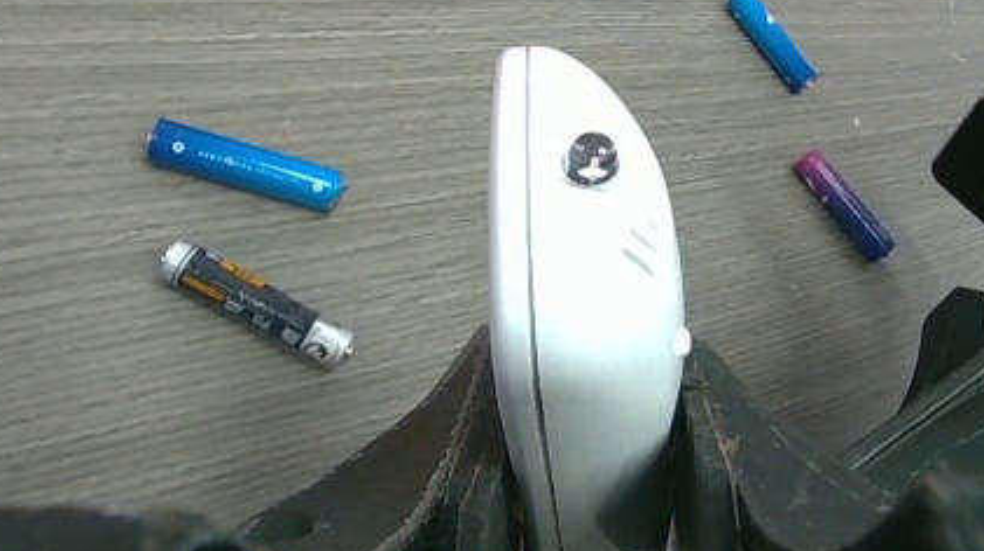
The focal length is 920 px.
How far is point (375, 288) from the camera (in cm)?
21.5
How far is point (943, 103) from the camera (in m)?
0.380
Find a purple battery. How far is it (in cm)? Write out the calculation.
Pixel: (819, 176)
Endpoints: (803, 156), (888, 256)
Apparent size = √((888 - 803)² + (256 - 156)²) = 131 px
True size ≈ 4.3 cm
Distance from the camera = focal length · true size / apparent size = 920 · 4.3 / 131 = 30.2 cm
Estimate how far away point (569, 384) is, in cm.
8.6
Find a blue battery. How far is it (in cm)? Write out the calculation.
Pixel: (185, 150)
Endpoints: (147, 138), (342, 195)
Apparent size = √((342 - 147)² + (195 - 138)²) = 203 px
True size ≈ 4.3 cm
Distance from the camera = focal length · true size / apparent size = 920 · 4.3 / 203 = 19.5 cm
